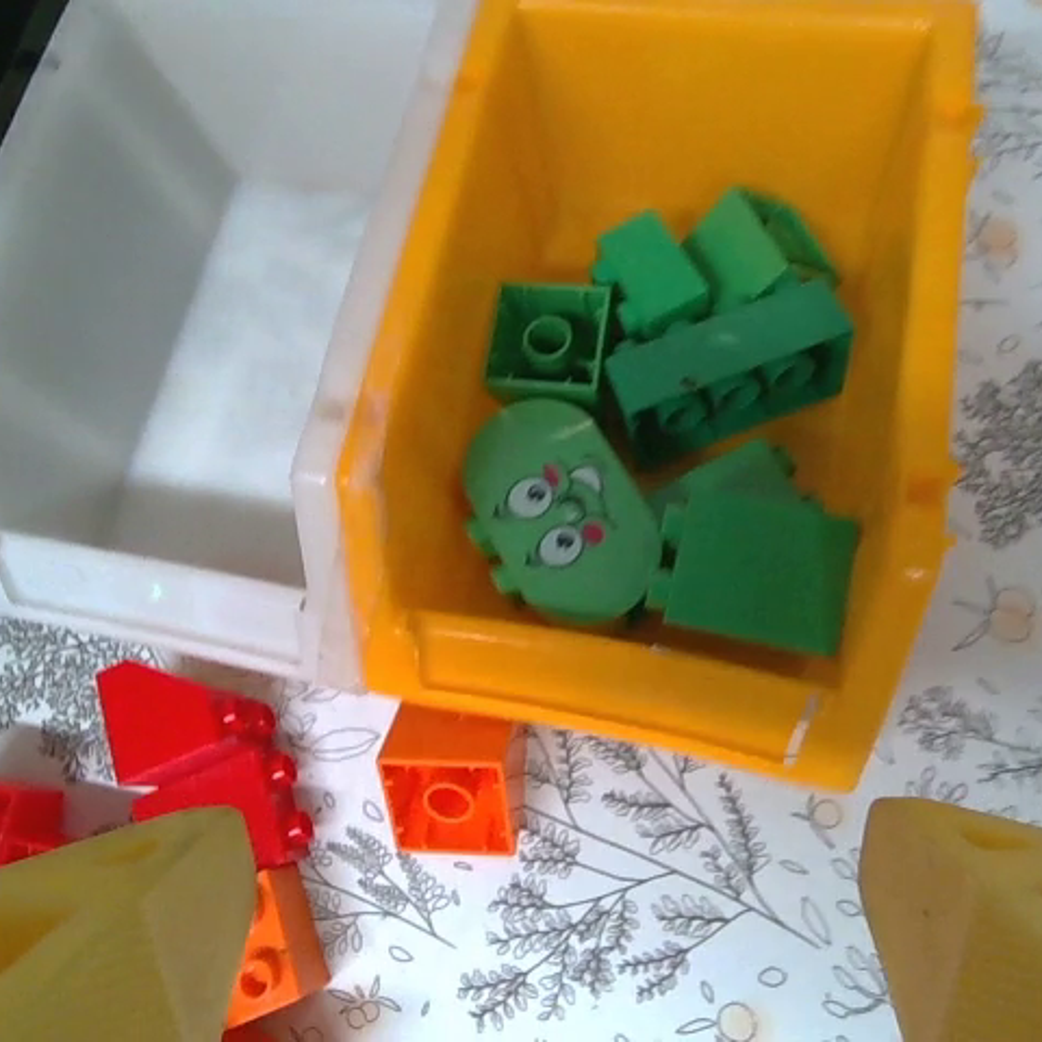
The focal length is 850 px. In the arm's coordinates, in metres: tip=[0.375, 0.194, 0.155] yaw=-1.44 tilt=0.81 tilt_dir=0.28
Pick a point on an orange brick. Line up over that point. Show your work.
Orange brick: at (452, 786)
Going straight down, the gripper lands at: (637, 838)
Offset right in the picture ≈ -0.044 m
Offset up in the picture ≈ 0.013 m
Picture right, in the arm's axes = (cos(yaw), sin(yaw)) = (cos(-1.44), sin(-1.44)) = (0.130, -0.991)
Picture up, in the arm's axes = (-sin(yaw), cos(yaw)) = (0.991, 0.130)
Move = offset right × picture right + offset up × picture up = -0.044 × (0.130, -0.991) + 0.013 × (0.991, 0.130) = (0.007, 0.045) m
Goal = tip + move = (0.375, 0.194) + (0.007, 0.045) = (0.382, 0.239) m
Length of the move = √(0.007² + 0.045²) = 0.046 m
Already lined up (within 0.02 m)? 0.046 ≥ 0.02, so no
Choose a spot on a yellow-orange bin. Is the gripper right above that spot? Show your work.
Yellow-orange bin: at (606, 663)
Going straight down, the gripper lands at: (637, 838)
Offset right in the picture ≈ -0.002 m
Offset up in the picture ≈ 0.038 m
Picture right, in the arm's axes = (cos(yaw), sin(yaw)) = (cos(-1.44), sin(-1.44)) = (0.130, -0.991)
Picture up, in the arm's axes = (-sin(yaw), cos(yaw)) = (0.991, 0.130)
Move = offset right × picture right + offset up × picture up = -0.002 × (0.130, -0.991) + 0.038 × (0.991, 0.130) = (0.037, 0.007) m
Goal = tip + move = (0.375, 0.194) + (0.037, 0.007) = (0.412, 0.201) m
Length of the move = √(0.037² + 0.007²) = 0.038 m
Lined up (within 0.02 m)? 0.038 ≥ 0.02, so no
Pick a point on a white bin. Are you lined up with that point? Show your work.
White bin: at (174, 370)
Going straight down, the gripper lands at: (637, 838)
Offset right in the picture ≈ -0.145 m
Offset up in the picture ≈ 0.148 m
Picture right, in the arm's axes = (cos(yaw), sin(yaw)) = (cos(-1.44), sin(-1.44)) = (0.130, -0.991)
Picture up, in the arm's axes = (-sin(yaw), cos(yaw)) = (0.991, 0.130)
Move = offset right × picture right + offset up × picture up = -0.145 × (0.130, -0.991) + 0.148 × (0.991, 0.130) = (0.128, 0.163) m
Goal = tip + move = (0.375, 0.194) + (0.128, 0.163) = (0.503, 0.357) m
Length of the move = √(0.128² + 0.163²) = 0.207 m
Lined up (within 0.02 m)? 0.207 ≥ 0.02, so no
